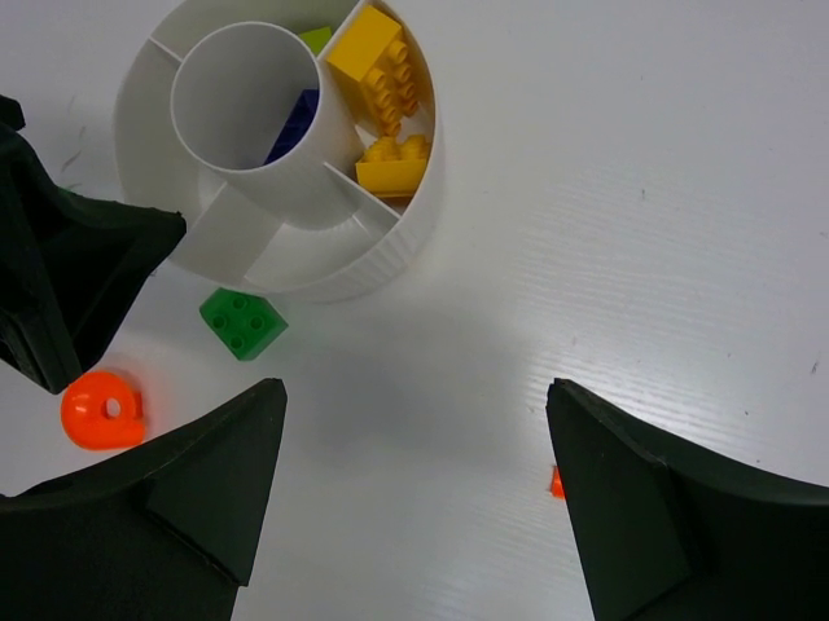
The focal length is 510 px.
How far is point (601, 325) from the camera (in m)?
0.292
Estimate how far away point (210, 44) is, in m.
0.204
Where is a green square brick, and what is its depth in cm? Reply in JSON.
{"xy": [242, 320], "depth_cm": 29.5}
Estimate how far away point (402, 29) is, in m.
0.222
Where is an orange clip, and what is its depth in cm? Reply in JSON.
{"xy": [101, 417], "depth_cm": 31.0}
